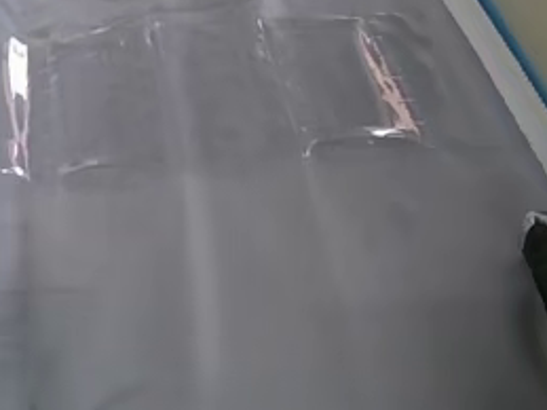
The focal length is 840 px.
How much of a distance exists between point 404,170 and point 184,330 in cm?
3.9

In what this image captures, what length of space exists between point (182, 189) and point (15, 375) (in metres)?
0.03

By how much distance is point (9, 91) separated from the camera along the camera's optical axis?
0.12m

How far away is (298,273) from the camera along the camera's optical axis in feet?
0.34

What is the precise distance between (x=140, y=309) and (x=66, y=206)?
18 millimetres

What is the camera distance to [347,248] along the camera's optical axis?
0.11 m

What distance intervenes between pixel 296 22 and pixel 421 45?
20mm

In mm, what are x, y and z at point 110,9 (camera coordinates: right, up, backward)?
(-26, 31, -129)

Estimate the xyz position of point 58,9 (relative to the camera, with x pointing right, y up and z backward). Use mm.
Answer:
(-34, 31, -128)

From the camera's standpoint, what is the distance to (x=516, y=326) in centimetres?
10.2

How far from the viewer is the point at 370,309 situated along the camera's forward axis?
0.10 meters

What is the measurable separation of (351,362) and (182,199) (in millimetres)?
29

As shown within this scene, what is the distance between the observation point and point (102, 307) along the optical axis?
0.10 m

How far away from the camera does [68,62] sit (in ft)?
0.40

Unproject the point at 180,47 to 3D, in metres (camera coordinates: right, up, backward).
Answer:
(-0.014, 0.024, -0.124)

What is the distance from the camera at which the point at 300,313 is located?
10.0 cm

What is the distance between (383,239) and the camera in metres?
0.11
